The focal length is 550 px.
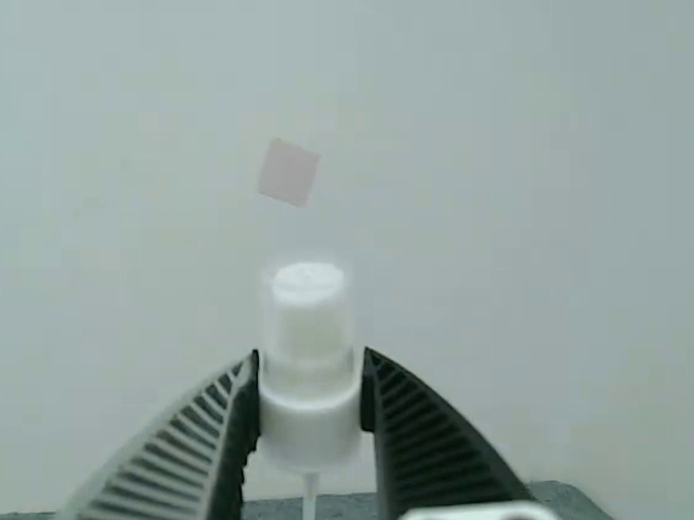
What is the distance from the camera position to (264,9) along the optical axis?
0.523m

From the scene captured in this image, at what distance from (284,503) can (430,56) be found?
52.2cm

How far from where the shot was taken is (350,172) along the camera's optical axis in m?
0.605

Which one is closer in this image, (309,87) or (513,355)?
(309,87)

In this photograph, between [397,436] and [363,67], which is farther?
[363,67]

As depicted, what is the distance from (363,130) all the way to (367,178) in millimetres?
53

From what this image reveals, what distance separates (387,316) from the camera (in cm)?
66.4

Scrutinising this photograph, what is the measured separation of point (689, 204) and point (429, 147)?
0.440 metres

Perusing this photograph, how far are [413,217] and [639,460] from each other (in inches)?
20.52

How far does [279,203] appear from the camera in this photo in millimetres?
580

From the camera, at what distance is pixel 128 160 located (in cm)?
51.0

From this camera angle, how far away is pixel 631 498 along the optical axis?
82.0 cm

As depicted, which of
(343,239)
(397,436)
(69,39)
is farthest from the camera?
(343,239)

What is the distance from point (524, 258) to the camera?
0.729m

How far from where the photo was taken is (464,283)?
70.0 centimetres

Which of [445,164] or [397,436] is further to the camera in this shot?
[445,164]

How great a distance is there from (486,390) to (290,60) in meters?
0.494

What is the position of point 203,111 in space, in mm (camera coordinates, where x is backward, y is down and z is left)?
(-528, -142, 138)

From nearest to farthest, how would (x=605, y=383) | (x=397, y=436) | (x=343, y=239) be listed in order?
(x=397, y=436) → (x=343, y=239) → (x=605, y=383)

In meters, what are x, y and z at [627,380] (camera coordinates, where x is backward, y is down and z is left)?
(-0.824, 0.178, -0.414)

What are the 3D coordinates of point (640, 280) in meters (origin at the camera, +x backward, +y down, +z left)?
(-0.811, 0.029, -0.425)

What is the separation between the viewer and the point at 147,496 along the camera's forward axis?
81 millimetres

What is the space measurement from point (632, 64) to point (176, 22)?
54.8 centimetres
